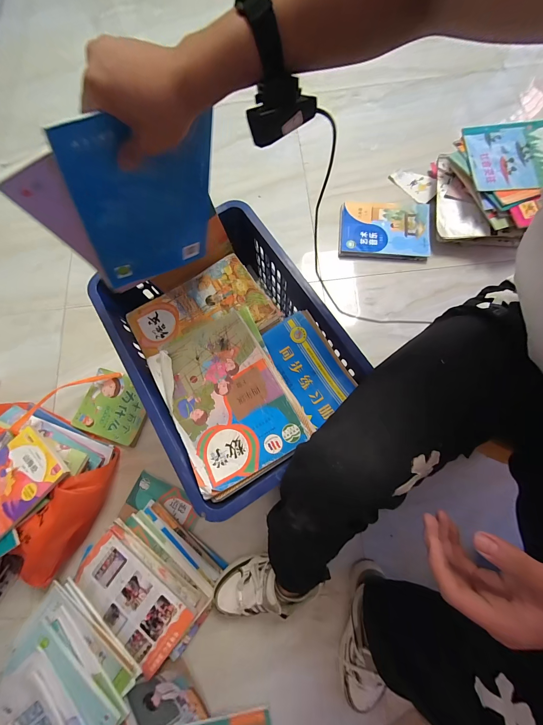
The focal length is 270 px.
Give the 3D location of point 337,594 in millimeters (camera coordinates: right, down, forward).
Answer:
(153, 537, 616)

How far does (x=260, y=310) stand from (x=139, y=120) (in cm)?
30.9

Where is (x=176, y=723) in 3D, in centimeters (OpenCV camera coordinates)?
(-19.8, 74.8, 55.2)

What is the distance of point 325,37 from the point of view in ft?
0.79

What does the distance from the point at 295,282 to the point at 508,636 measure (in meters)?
0.47

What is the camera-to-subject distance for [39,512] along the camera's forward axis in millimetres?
564

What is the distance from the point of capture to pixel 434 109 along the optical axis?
38.68 inches

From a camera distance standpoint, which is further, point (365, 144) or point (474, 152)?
point (365, 144)

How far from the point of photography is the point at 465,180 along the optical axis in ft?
2.49

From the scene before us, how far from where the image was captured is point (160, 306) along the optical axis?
544 millimetres

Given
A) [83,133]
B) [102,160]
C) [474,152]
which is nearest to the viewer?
[83,133]

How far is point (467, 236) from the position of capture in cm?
74.8

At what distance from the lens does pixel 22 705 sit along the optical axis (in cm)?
54.6

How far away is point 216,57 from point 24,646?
1.06 metres

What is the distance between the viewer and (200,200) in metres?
0.43

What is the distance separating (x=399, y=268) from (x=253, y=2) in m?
0.71

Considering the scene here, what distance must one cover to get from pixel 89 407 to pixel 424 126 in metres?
1.53

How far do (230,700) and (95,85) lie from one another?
1.02m

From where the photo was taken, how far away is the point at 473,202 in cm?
75.1

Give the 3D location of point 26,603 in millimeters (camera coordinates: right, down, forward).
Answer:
(-583, 573, 633)

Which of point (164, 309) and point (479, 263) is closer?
point (164, 309)

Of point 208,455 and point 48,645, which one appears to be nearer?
point 208,455

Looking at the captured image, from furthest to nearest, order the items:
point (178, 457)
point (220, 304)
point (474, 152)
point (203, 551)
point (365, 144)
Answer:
point (365, 144)
point (474, 152)
point (203, 551)
point (220, 304)
point (178, 457)
